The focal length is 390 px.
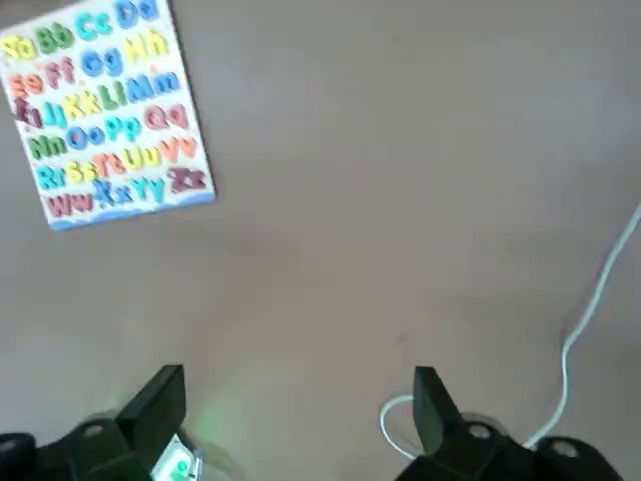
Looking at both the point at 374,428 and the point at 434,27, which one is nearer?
the point at 434,27

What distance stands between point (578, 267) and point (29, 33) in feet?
2.71

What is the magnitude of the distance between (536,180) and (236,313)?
45.8 centimetres

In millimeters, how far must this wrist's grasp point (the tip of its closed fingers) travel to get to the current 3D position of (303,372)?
474

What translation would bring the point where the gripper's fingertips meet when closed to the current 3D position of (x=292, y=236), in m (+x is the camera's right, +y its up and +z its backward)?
(-0.034, 0.064, -0.403)

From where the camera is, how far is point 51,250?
0.64 meters

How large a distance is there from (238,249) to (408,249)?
0.25 m

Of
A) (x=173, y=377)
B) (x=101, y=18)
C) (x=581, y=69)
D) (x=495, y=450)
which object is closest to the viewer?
(x=495, y=450)

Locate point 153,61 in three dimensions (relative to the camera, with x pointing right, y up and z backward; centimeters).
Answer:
(-23.4, 25.6, -53.5)

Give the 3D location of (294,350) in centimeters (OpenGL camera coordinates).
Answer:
(-4.2, -16.1, -60.0)

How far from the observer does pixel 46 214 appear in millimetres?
625

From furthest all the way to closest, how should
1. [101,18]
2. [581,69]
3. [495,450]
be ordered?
1. [101,18]
2. [581,69]
3. [495,450]

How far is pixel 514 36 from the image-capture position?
1.479 feet

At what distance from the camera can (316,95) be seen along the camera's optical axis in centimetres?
50.8

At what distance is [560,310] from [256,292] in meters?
0.42

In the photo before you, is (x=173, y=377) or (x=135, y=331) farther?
(x=135, y=331)

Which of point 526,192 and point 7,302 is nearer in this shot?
point 526,192

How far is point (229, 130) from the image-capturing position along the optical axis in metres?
0.54

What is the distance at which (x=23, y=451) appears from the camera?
0.09 meters

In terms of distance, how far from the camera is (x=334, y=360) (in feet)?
1.94

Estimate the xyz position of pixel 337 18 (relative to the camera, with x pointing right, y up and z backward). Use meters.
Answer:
(0.018, 0.284, -0.482)

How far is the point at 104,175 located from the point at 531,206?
60.7 centimetres

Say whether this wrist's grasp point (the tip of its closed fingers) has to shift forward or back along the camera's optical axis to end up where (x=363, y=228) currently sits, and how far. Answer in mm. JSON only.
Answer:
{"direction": "forward", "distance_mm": 381}

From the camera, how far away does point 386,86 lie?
49.0cm

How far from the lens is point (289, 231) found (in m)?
0.56

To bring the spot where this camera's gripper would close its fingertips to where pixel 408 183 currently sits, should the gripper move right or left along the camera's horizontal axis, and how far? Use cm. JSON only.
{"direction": "right", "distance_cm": 12.1}

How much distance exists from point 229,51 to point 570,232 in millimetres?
501
